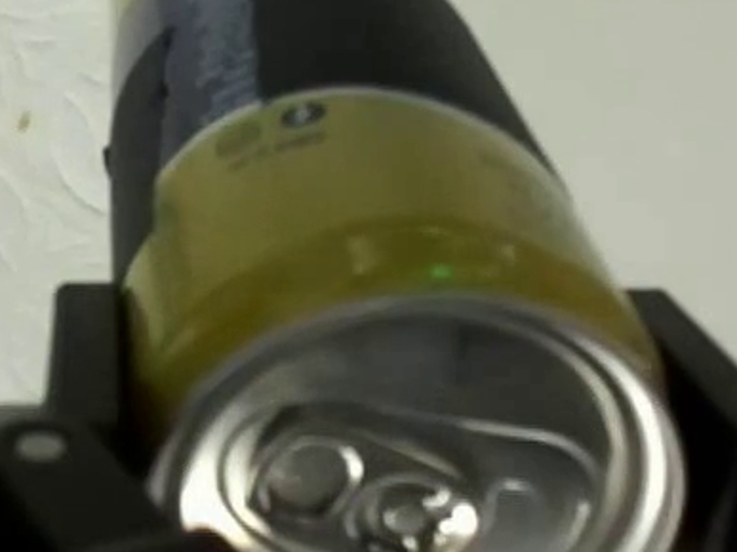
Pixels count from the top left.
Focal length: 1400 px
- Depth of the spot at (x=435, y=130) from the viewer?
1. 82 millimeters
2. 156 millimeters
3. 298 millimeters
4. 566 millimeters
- 2
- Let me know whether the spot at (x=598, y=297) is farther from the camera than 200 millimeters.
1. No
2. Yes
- 1
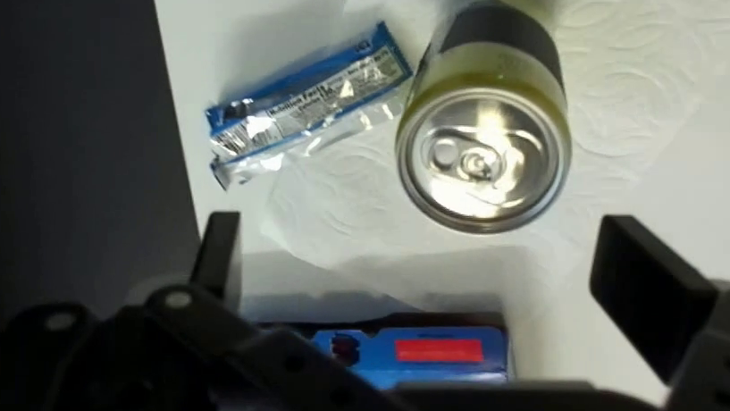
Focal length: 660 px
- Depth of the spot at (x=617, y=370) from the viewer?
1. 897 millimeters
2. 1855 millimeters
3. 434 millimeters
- 3
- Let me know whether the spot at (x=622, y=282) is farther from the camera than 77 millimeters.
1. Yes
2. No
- 1
